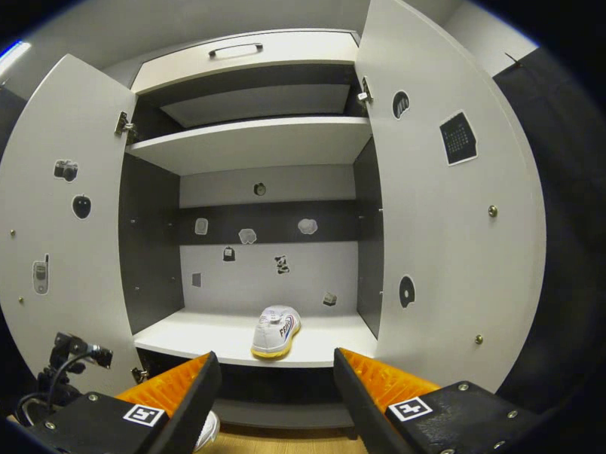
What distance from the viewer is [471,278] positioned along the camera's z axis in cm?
14.4

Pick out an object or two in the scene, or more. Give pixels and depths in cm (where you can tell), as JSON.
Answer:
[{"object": "placed shoe", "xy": [277, 331], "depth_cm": 36.1}, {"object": "shelf", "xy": [195, 337], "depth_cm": 41.1}, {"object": "cabinet", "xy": [247, 141], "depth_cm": 46.8}, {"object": "held shoe", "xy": [208, 431]}]

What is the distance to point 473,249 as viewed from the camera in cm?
14.5

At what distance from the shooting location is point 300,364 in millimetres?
342

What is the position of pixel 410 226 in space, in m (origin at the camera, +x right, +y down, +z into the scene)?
(0.128, -0.003, 0.264)

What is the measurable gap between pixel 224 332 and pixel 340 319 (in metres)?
0.286

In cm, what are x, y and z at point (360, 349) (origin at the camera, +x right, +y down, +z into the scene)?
(11.4, 25.1, 37.6)

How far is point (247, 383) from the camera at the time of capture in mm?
457

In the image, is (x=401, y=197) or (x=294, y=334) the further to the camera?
(x=294, y=334)

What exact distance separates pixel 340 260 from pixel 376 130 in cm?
40.5

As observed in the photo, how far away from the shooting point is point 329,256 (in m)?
0.640

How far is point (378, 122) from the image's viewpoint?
33.0 cm

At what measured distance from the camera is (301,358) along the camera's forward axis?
0.356 metres

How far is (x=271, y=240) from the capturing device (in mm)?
644

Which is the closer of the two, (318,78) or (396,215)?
(396,215)

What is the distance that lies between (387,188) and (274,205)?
37.8 cm

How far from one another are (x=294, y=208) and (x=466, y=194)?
52.1 centimetres
